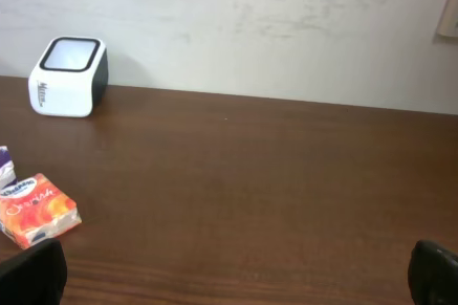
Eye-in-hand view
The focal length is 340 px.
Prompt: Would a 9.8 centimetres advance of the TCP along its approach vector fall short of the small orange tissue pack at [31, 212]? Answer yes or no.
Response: yes

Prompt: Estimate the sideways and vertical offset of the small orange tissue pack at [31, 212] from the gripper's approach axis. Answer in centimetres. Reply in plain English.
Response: You'd move 17.8 centimetres left and 11.4 centimetres down.

